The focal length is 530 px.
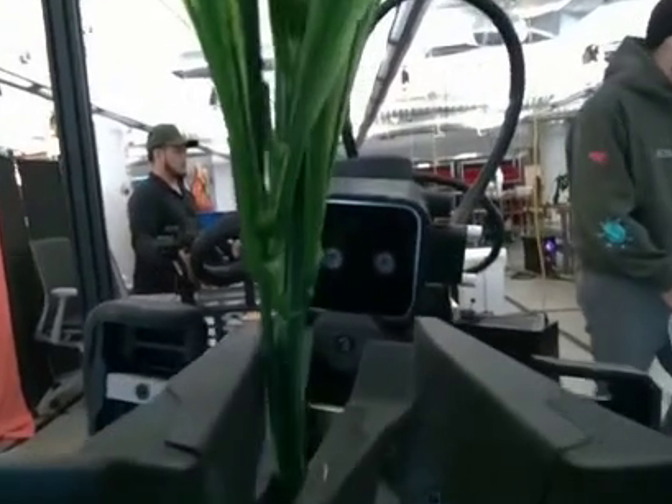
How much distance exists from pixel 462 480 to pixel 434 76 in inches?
191.38

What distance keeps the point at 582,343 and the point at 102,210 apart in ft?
12.545

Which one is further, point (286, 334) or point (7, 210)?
point (7, 210)

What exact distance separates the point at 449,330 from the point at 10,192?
3964 millimetres

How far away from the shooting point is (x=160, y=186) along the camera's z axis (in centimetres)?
250.2

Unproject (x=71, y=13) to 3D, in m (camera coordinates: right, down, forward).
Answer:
(-0.310, -0.280, 0.595)

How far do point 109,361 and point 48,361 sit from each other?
3887 millimetres

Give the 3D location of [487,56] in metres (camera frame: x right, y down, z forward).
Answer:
(1.244, -1.634, 4.615)

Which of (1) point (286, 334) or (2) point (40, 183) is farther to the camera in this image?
(2) point (40, 183)

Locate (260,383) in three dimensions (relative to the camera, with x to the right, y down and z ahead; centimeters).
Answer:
(-1.4, 2.4, 9.7)

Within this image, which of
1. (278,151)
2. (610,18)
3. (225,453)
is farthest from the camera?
(610,18)

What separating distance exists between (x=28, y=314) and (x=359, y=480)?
12.708ft

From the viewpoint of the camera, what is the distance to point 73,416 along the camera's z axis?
331.7cm

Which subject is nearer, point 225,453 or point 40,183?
point 225,453

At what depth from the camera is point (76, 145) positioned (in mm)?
601

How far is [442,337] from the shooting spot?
0.319ft

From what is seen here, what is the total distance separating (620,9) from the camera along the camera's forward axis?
14.873 ft

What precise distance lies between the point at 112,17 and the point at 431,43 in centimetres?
255.6

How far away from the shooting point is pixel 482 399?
0.080 meters

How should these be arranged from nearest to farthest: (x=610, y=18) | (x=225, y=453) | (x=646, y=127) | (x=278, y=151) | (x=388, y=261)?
(x=225, y=453) < (x=278, y=151) < (x=388, y=261) < (x=646, y=127) < (x=610, y=18)

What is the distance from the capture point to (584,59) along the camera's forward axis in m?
4.647

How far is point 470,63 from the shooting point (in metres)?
4.621

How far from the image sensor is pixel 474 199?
0.629 ft
